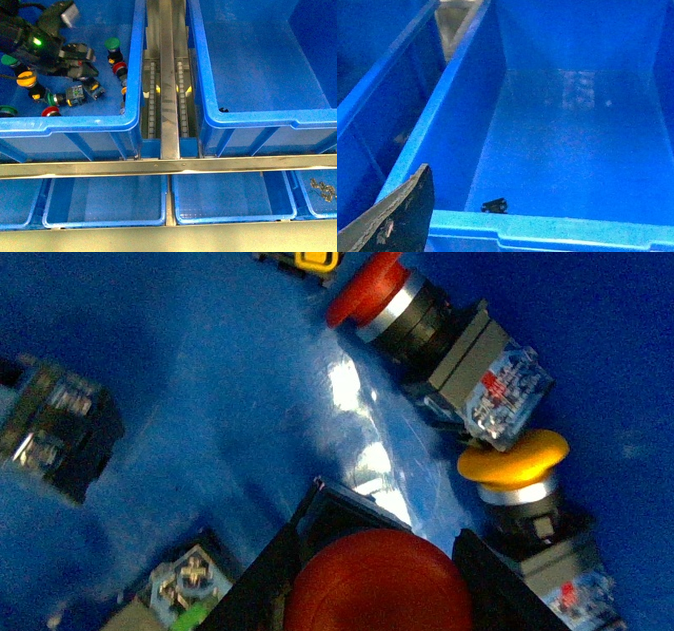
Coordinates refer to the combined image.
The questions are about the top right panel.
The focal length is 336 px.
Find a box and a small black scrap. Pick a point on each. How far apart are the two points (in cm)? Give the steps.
Box: at (566, 229), depth ≈ 26.7 cm
Small black scrap: at (495, 206), depth ≈ 47.8 cm
Difference across the image ≈ 9.6 cm
Depth difference = 47.8 − 26.7 = 21.1 cm
Straight-line distance = √(difference across the image² + depth difference²) = √(9.6² + 21.1²) = 23.2 cm
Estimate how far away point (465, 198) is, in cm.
48.6
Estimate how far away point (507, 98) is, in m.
0.690
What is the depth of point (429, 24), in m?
0.601
